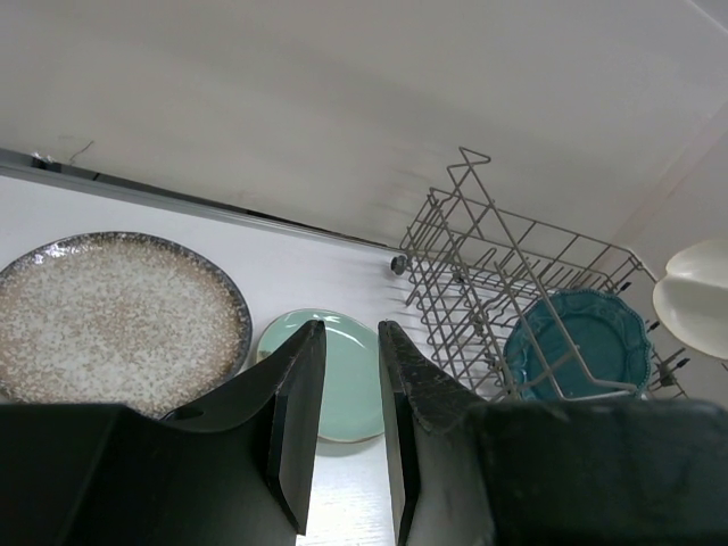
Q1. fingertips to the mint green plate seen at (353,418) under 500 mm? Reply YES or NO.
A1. YES

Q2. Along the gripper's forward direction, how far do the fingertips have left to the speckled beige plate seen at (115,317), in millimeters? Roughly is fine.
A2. 200

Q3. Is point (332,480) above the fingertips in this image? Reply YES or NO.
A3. NO

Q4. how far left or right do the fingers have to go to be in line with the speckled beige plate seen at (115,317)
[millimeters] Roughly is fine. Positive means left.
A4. 278

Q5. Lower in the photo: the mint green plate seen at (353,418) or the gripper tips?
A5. the mint green plate seen at (353,418)

